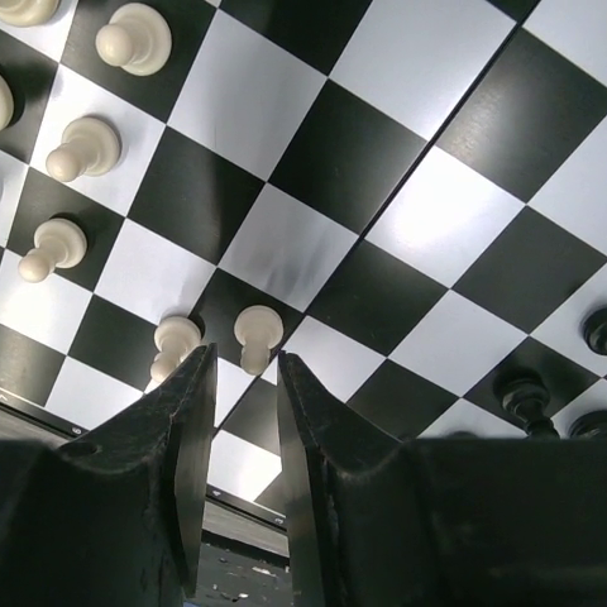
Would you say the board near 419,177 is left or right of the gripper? right
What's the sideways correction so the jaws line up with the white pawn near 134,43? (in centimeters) 2.4 to the left
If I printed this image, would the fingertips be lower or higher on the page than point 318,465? higher
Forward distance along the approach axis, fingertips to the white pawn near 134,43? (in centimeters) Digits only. 3.2
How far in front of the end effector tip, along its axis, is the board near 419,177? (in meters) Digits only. 0.031
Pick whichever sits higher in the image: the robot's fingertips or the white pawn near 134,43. the white pawn near 134,43
